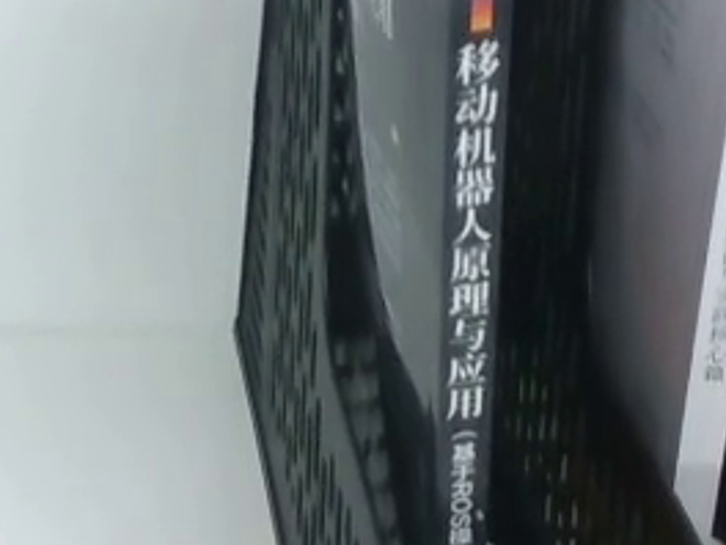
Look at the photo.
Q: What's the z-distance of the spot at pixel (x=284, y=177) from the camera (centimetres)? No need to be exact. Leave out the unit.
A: 57
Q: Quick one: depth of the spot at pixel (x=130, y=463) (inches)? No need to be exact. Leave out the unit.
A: 24
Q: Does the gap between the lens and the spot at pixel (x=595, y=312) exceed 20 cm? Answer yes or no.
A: yes
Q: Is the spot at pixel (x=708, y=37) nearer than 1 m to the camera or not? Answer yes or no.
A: yes
